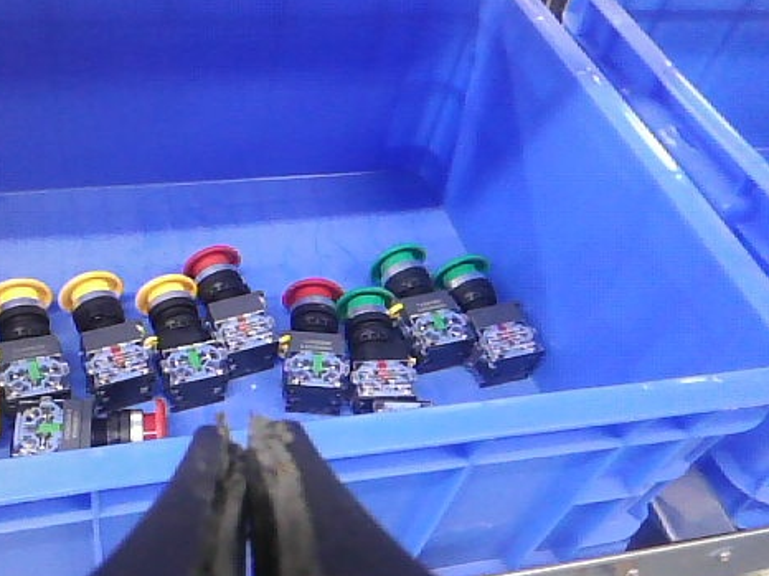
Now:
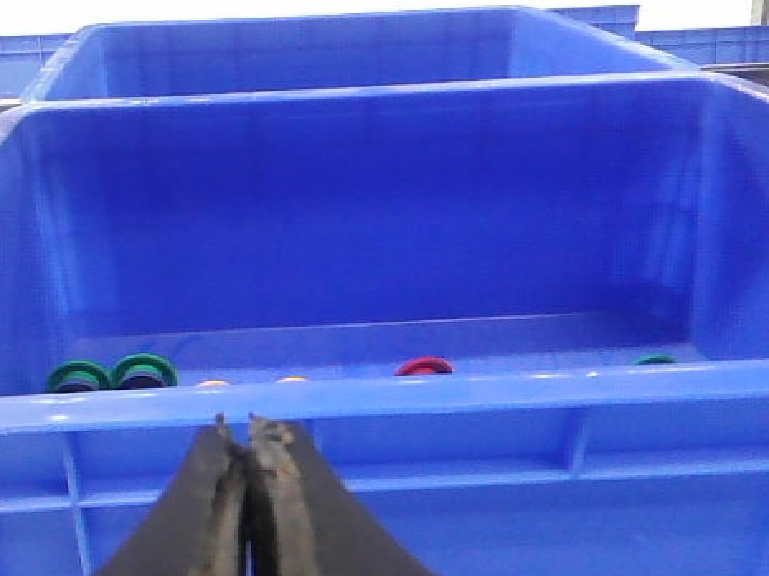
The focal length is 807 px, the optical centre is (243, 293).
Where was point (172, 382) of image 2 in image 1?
out of view
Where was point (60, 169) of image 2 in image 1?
out of view
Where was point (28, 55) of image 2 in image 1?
out of view
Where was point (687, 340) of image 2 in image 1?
[441, 206]
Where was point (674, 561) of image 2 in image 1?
hidden
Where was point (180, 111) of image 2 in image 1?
out of view
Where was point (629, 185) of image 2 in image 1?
[412, 66]
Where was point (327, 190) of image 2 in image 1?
[128, 65]
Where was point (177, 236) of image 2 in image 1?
out of view
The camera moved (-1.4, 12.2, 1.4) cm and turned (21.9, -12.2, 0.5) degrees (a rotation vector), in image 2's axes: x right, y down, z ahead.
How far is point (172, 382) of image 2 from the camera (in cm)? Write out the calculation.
Match in image 1: out of view, so can't triangulate
Estimated depth ≈ 46.1 cm
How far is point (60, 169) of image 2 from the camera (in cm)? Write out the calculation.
Match in image 1: out of view, so can't triangulate
Estimated depth ≈ 49.3 cm
